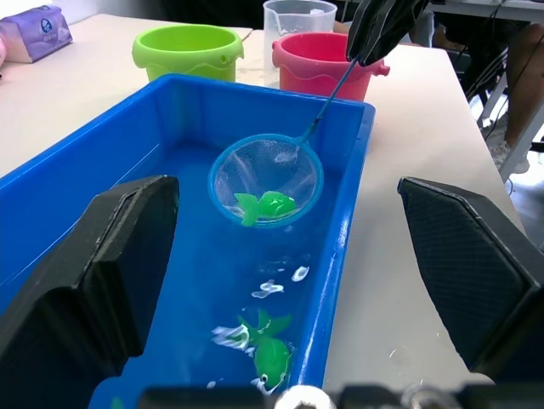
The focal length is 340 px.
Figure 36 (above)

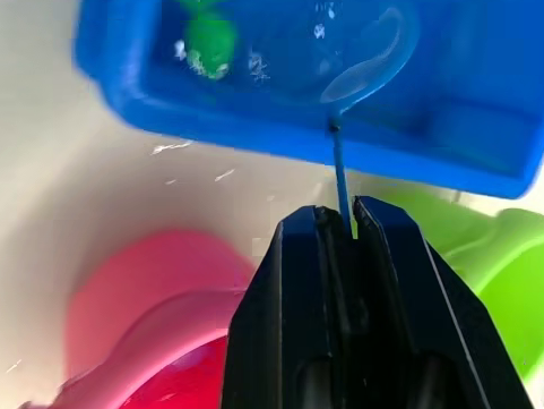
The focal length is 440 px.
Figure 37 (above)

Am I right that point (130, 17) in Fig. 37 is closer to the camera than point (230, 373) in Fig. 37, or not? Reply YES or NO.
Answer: NO
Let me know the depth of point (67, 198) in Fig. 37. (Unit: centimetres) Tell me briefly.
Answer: It's 19.8 centimeters away.
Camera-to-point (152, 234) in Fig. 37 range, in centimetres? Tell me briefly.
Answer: 21.8 centimeters or so.
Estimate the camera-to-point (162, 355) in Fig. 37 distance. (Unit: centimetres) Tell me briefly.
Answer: Depth: 13.1 centimeters.
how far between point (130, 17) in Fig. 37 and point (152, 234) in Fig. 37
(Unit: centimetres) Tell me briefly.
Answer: Straight line: 12.4 centimeters.
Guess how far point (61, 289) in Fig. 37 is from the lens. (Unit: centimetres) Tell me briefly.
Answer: About 20.9 centimeters.
